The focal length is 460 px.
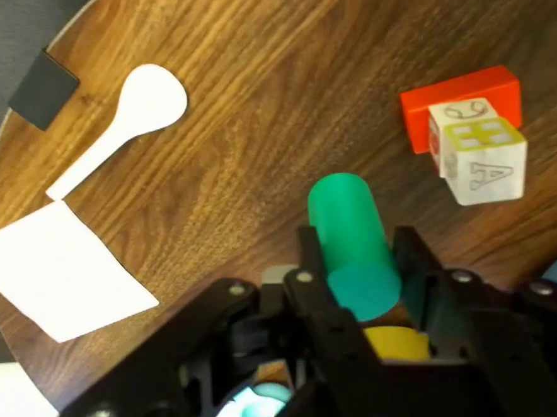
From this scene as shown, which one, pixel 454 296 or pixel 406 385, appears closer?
pixel 406 385

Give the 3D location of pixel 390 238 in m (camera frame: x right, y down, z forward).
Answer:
(0.084, 0.023, 0.346)

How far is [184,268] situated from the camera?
38.0 cm

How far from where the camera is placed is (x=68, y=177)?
33.2 centimetres

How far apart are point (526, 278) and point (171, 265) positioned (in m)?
0.282

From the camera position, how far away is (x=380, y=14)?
0.856ft

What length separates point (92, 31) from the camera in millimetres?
275

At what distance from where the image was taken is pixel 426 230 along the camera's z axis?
0.345 m

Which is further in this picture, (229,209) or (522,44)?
(229,209)

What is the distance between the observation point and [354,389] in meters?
0.078

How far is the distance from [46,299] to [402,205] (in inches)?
12.47

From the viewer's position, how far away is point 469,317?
10.1cm

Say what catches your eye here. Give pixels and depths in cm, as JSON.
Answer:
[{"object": "green cylinder", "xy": [350, 241], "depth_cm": 16.5}, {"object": "table", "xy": [242, 124], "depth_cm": 30.4}]

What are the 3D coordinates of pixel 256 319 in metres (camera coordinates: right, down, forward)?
(-0.006, 0.028, 0.116)

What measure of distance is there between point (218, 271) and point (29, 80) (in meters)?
0.194

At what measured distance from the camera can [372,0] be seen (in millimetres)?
257

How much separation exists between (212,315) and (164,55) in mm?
217

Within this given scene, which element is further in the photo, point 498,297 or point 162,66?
point 162,66
